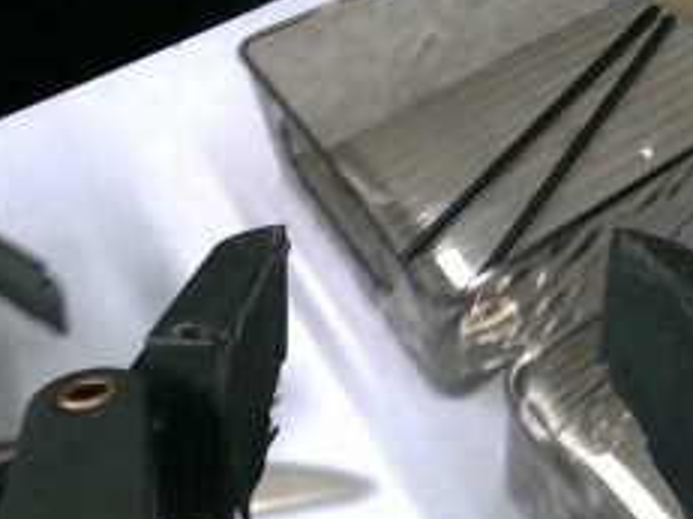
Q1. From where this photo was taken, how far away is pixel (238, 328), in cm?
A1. Pixel (238, 328) sits about 7.1cm away.

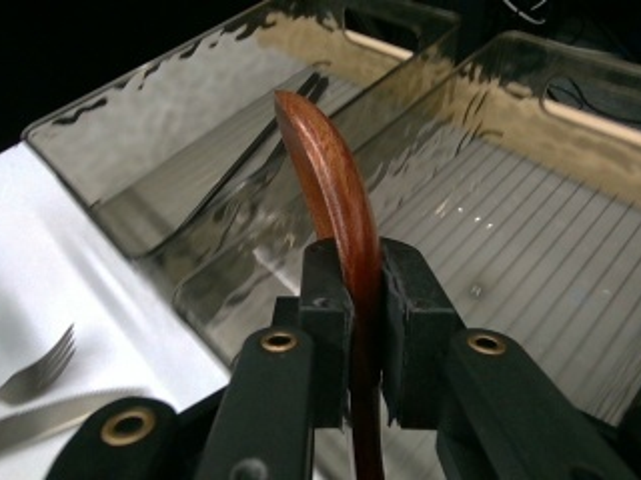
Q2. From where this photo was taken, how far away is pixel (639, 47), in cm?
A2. Pixel (639, 47) sits about 126.1cm away.

